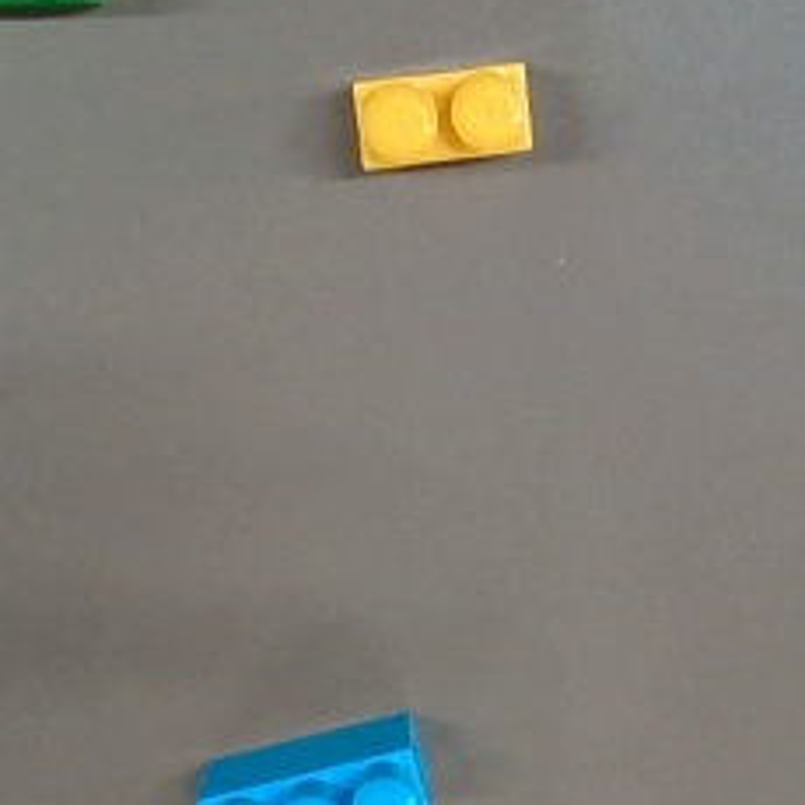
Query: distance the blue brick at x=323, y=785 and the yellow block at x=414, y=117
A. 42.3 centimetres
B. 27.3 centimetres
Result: B
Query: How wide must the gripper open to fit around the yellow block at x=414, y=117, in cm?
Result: 3.2 centimetres.
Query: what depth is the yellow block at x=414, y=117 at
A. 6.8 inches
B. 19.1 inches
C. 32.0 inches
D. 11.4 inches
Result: B
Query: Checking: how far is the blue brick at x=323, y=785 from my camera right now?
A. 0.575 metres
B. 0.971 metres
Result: A
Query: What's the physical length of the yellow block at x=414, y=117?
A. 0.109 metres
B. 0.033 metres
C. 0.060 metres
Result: C
